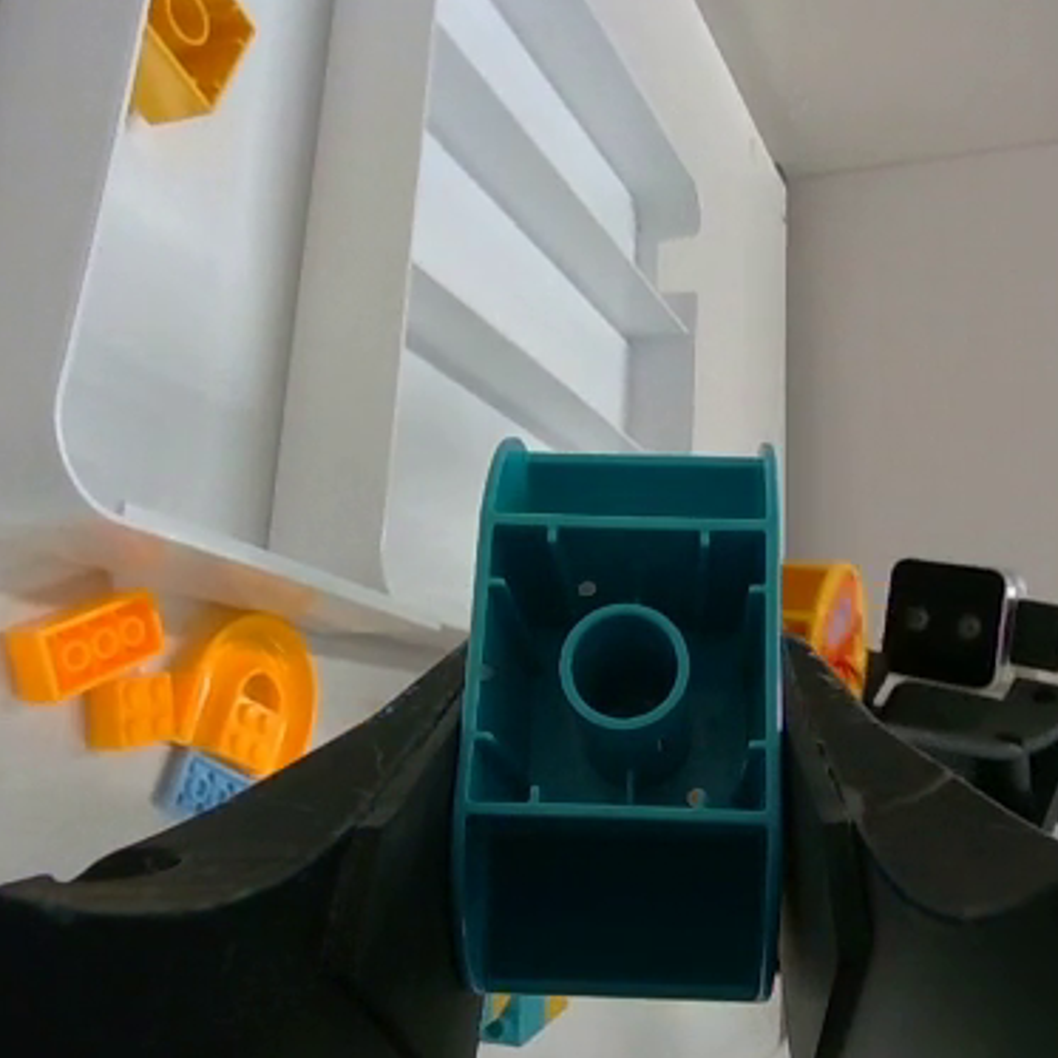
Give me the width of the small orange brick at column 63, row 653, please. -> 1.8 centimeters
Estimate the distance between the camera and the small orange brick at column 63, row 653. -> 23.1 centimeters
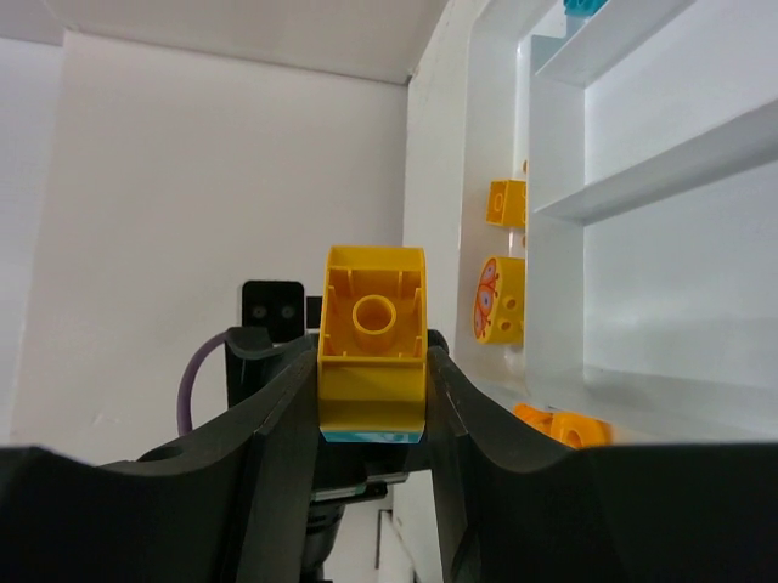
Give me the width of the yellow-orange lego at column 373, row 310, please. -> 3.2 centimeters
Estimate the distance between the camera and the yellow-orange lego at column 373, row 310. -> 15.2 centimeters
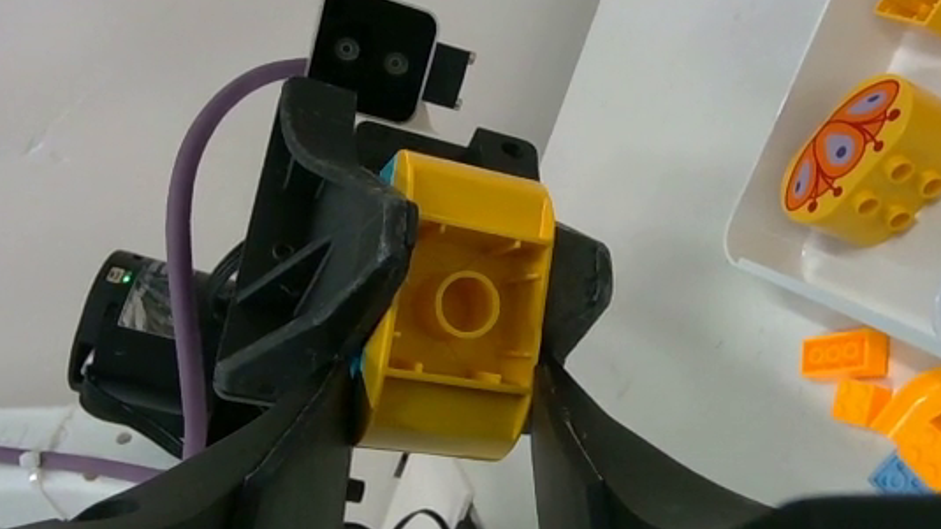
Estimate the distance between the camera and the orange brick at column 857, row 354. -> 25.6 centimeters
